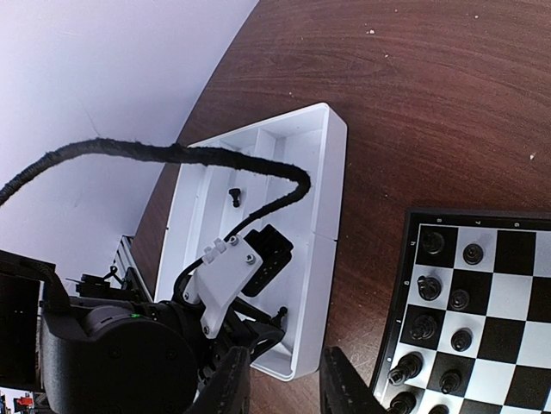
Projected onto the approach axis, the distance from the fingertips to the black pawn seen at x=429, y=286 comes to 8.9 cm.
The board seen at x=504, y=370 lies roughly 17.3 cm from the fingertips.
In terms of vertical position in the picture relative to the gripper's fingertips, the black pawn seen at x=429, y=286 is further up.
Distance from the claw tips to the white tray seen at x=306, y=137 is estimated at 28.3 cm.
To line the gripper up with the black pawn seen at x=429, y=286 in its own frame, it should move 10.9 cm right and 4.5 cm down.
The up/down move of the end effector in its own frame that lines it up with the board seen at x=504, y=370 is 7.4 cm down.
